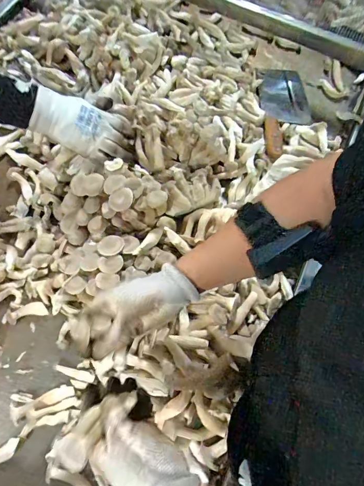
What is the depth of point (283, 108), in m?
0.721
